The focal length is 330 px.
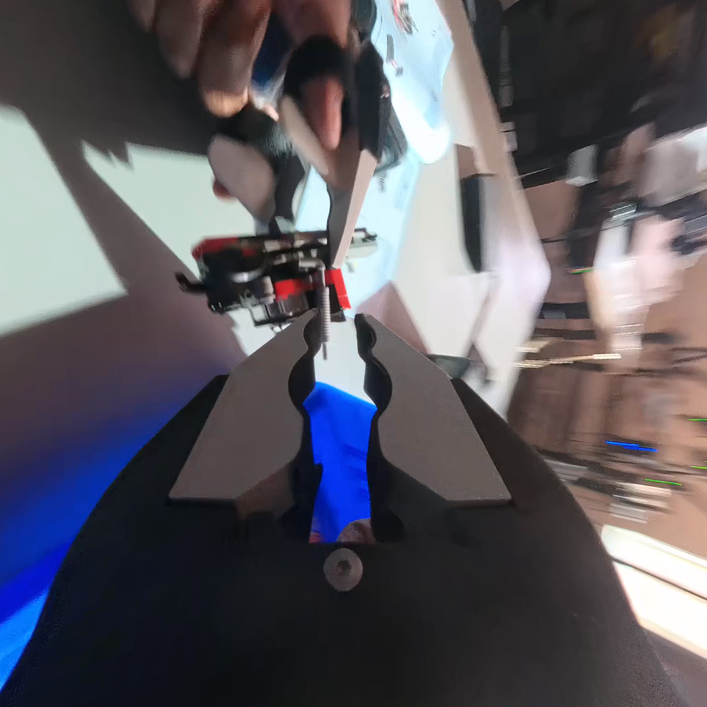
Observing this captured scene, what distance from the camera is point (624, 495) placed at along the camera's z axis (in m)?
2.376

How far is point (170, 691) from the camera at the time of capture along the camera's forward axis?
0.039 m

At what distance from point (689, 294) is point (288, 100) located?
15.603 ft

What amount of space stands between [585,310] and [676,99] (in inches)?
25.71

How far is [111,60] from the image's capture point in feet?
0.558

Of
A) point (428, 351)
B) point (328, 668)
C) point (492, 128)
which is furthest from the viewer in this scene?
point (492, 128)

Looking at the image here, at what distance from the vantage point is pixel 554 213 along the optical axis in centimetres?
319.4

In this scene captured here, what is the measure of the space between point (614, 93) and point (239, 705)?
1.457 meters

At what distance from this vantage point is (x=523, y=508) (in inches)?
2.57

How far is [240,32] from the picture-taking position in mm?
141

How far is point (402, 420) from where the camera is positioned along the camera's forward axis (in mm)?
83

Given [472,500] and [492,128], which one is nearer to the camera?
[472,500]

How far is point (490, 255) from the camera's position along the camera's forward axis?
1.491 ft

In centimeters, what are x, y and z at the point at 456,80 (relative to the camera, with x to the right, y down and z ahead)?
(12.6, -33.7, 39.7)

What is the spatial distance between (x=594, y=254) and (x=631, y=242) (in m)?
0.239

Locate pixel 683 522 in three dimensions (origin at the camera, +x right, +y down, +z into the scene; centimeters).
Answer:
(265.2, 135.9, 273.6)

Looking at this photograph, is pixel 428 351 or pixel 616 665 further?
pixel 428 351

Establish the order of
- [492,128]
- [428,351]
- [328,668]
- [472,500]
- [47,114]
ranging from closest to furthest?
1. [328,668]
2. [472,500]
3. [47,114]
4. [428,351]
5. [492,128]

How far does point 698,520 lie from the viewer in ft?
8.843

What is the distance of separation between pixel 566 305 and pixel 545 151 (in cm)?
58.8

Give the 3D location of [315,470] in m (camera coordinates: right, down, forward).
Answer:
(-0.035, 0.104, 0.293)

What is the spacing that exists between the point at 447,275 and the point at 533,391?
3.287 meters

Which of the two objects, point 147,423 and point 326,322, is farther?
point 147,423
